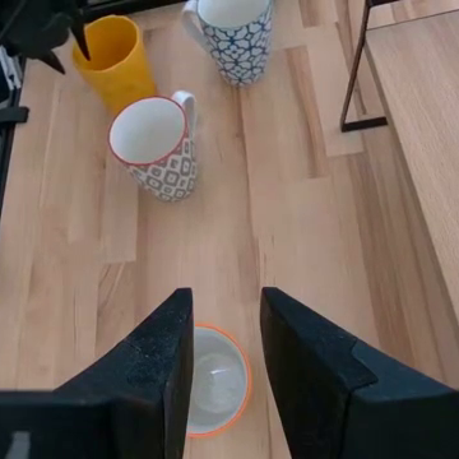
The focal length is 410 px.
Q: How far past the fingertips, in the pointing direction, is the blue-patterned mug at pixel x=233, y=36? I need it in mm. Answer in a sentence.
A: For the fingertips to be even with the blue-patterned mug at pixel x=233, y=36, the arm must advance 412 millimetres.
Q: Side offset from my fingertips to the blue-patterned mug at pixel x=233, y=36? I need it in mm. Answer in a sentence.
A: The lateral move that lines the hand up with the blue-patterned mug at pixel x=233, y=36 is 38 millimetres to the right.
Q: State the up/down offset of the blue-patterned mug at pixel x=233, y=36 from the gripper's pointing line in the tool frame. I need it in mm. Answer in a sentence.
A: The vertical component of the blue-patterned mug at pixel x=233, y=36's offset from the gripper axis, in the wrist image, is 99 millimetres up.
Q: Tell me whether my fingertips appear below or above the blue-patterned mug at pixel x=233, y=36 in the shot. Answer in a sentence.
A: The fingertips appear below the blue-patterned mug at pixel x=233, y=36 in the shot.
